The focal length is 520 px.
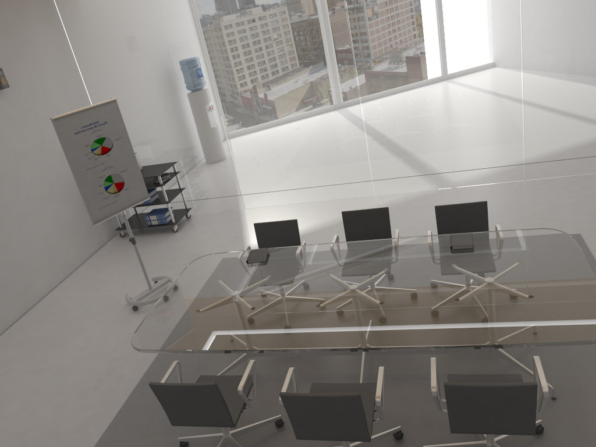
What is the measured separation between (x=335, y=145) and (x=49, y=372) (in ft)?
13.7

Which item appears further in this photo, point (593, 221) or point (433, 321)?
point (593, 221)

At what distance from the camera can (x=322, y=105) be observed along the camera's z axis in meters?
6.56

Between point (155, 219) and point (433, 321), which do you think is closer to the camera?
point (433, 321)

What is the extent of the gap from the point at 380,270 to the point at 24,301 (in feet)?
14.1

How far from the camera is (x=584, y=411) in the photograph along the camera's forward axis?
316 cm

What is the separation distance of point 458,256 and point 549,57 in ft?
11.1

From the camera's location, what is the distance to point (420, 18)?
5880 mm

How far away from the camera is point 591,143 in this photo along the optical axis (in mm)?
6070

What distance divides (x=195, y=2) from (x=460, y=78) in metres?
3.35

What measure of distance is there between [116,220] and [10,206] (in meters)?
1.90

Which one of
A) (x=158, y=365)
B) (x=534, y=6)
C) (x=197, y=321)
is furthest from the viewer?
(x=534, y=6)

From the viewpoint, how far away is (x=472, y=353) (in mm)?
3651

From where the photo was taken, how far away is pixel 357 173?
686 cm

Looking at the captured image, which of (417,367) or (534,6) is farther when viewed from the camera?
(534,6)

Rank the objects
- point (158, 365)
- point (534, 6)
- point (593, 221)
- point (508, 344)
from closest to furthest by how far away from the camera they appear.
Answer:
1. point (508, 344)
2. point (158, 365)
3. point (593, 221)
4. point (534, 6)

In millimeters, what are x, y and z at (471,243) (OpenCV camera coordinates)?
(1265, 147, 3771)

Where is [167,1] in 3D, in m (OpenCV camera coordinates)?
(-1.62, -2.76, 6.41)

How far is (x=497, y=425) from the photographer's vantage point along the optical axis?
2591 millimetres

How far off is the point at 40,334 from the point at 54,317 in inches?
11.9

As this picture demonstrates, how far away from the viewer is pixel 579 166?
6.21 meters

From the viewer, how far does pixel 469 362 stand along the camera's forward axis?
3.74 metres

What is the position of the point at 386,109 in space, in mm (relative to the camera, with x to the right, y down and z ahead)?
(1103, -1414, 6414)
